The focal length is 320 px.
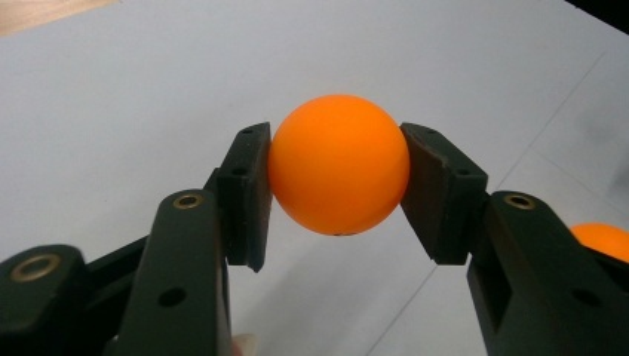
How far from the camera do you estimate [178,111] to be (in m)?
0.20

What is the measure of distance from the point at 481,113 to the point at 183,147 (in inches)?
8.60

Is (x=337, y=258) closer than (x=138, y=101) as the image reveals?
Yes

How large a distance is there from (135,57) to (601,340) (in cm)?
26.5

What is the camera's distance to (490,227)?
7.6cm

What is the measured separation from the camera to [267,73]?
0.23m

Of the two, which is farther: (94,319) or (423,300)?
(423,300)

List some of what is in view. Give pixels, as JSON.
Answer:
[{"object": "held ball", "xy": [338, 174]}]

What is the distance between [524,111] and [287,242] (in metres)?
0.22

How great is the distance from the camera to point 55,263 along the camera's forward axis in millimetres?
60

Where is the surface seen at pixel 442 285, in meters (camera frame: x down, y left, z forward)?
(0.058, -0.069, 0.173)

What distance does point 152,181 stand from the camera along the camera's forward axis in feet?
0.58

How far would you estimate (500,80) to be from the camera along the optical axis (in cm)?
27.6

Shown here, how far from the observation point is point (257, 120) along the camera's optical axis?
0.689 feet

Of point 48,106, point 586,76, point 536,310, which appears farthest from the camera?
point 586,76

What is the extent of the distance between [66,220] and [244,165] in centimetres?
13.1

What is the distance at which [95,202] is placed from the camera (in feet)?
0.55

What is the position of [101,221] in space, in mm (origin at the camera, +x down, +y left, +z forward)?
(22, 108, 162)
